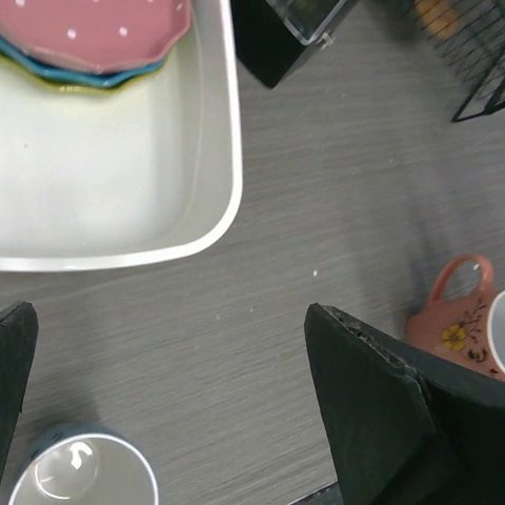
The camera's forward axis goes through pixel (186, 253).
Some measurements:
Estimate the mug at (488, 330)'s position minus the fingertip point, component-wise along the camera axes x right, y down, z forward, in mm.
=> (253, 46, 223)
